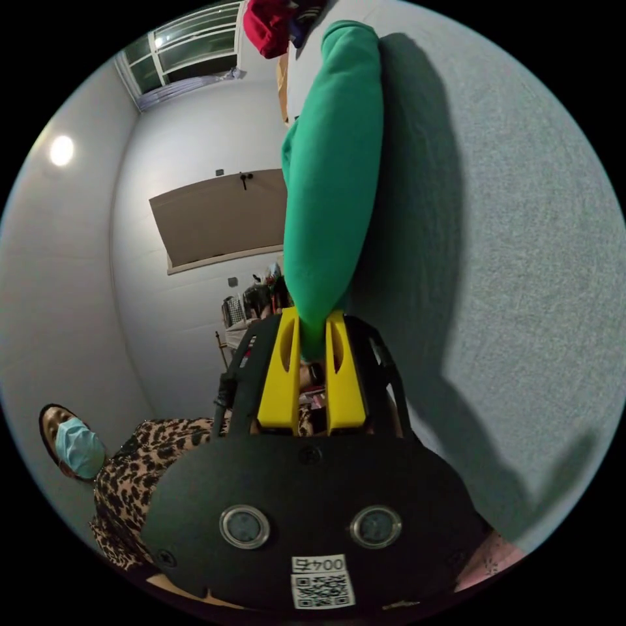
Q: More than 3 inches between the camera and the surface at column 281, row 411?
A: no
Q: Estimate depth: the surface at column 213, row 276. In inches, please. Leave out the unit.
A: 76.0
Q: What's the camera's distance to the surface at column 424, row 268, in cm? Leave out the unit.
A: 15.2
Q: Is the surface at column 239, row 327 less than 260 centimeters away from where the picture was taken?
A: yes
